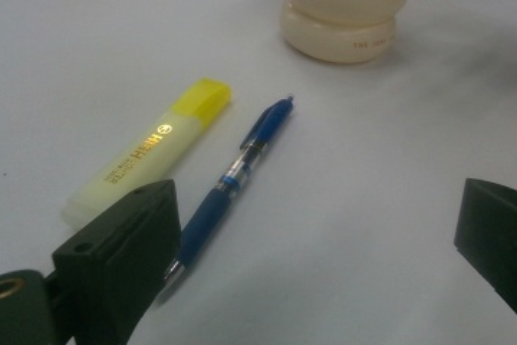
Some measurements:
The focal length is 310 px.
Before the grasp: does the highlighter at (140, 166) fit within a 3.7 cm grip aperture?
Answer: Yes
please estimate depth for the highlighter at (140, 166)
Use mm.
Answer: Around 153 mm.
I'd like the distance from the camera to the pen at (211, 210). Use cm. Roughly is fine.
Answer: The camera is 15 cm from the pen at (211, 210).
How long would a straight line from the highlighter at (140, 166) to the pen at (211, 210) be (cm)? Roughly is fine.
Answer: Just about 4 cm.
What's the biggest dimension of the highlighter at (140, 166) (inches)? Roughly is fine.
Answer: Around 5 in, longest side.
